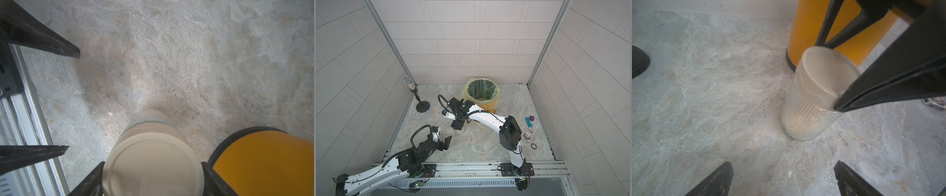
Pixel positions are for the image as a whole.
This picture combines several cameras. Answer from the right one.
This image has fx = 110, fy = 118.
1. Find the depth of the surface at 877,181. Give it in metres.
0.195 m
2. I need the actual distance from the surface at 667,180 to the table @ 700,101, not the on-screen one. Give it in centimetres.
12.3 cm
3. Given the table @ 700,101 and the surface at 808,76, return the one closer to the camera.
the surface at 808,76
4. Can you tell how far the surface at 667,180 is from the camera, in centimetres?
14.8 cm
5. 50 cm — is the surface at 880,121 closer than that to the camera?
yes
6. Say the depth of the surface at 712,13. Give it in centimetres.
43.3 cm
